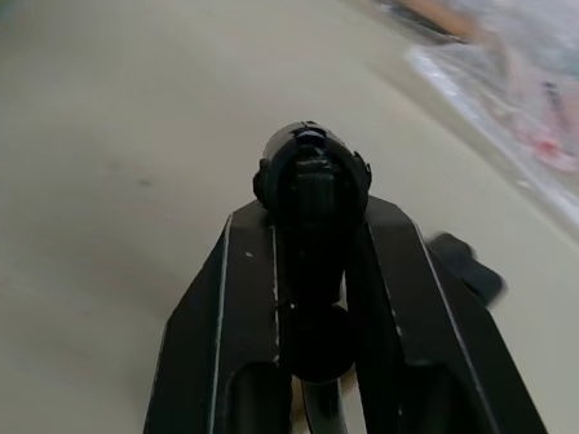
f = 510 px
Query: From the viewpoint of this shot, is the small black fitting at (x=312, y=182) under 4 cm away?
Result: nope
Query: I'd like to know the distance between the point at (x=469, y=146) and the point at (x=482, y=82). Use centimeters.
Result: That's roughly 9.8 cm.
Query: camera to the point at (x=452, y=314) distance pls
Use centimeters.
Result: Around 6.7 cm.
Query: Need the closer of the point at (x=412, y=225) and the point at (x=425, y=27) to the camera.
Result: The point at (x=412, y=225).
